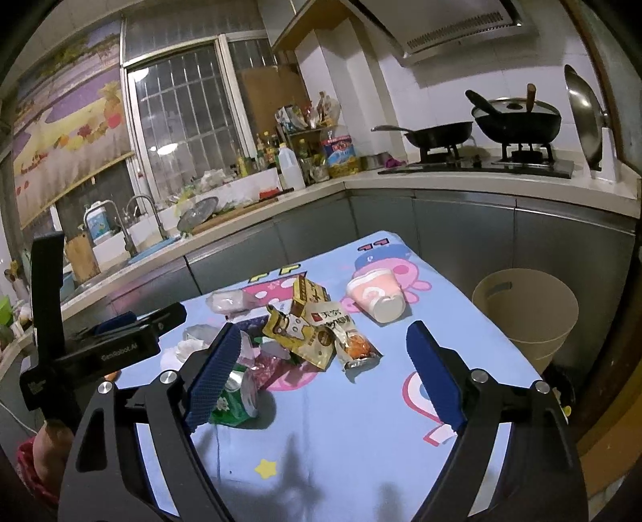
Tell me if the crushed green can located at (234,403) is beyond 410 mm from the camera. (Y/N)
N

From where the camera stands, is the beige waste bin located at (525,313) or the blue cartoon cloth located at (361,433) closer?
the blue cartoon cloth

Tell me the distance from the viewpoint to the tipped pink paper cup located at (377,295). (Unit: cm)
approximately 35.8 cm

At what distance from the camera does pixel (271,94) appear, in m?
approximately 1.392 m

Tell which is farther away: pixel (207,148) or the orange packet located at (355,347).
pixel (207,148)

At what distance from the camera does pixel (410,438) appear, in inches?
approximately 7.8 in

